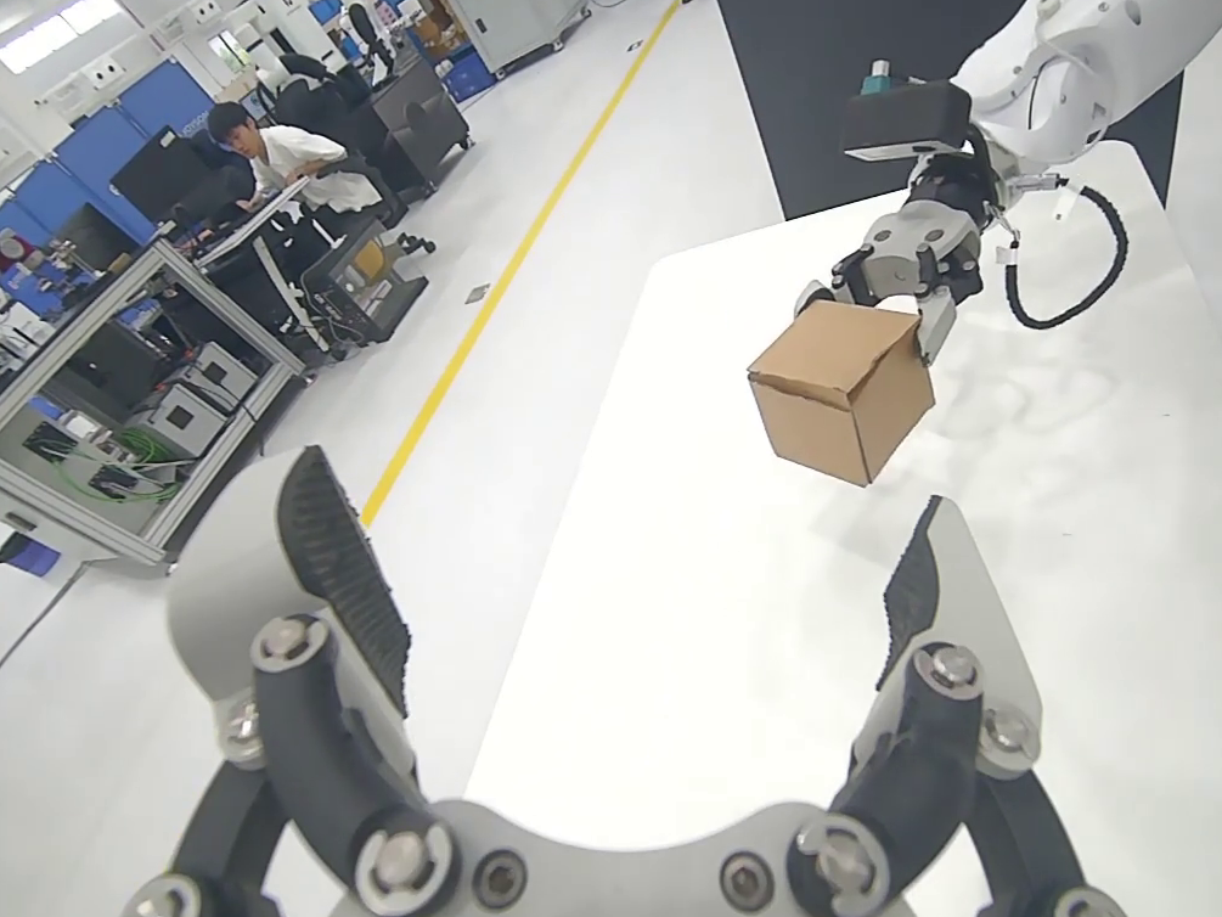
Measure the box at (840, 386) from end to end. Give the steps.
Physical span ≈ 12.1 cm
Opposite edges: (784, 457), (900, 313)
Span in pixels = √((900 − 784)² + (457 − 313)²) = 185 px
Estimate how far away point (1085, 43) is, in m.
0.350
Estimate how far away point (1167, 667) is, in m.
0.333
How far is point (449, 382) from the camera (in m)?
2.400
